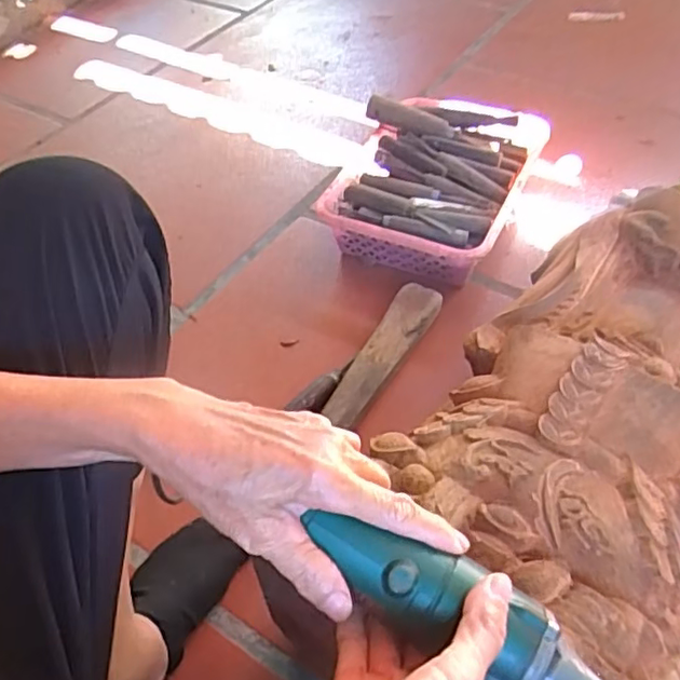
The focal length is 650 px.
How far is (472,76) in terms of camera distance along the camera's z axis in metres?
1.204

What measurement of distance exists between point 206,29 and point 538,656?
1483 mm

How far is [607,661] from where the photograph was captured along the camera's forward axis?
1.215 feet

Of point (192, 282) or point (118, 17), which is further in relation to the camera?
point (118, 17)

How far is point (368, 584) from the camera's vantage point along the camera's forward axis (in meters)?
0.317

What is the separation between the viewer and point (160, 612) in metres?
0.548

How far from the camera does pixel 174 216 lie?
98.4 centimetres

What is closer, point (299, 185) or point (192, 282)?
point (192, 282)

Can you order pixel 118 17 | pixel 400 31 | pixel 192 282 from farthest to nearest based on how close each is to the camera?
pixel 118 17 > pixel 400 31 > pixel 192 282

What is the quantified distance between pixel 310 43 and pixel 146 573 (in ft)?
3.650

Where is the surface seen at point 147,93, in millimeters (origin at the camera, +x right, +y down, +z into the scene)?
(-382, -488, 1279)

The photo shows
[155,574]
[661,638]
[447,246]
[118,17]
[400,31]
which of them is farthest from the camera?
[118,17]

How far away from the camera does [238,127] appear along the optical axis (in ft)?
3.773

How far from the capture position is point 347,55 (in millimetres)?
1298

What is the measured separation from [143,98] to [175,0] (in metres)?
0.464

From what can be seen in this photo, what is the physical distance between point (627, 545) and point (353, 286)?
52.2 cm

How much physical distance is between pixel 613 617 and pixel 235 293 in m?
0.625

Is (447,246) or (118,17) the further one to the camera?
(118,17)

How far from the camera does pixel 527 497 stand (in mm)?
431

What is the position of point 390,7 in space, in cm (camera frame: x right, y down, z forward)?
(11.0, -73.1, 141.7)

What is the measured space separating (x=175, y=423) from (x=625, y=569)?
306 millimetres

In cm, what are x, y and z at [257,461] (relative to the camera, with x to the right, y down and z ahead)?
(-3.9, 5.8, 30.7)

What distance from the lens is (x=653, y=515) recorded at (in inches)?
17.39
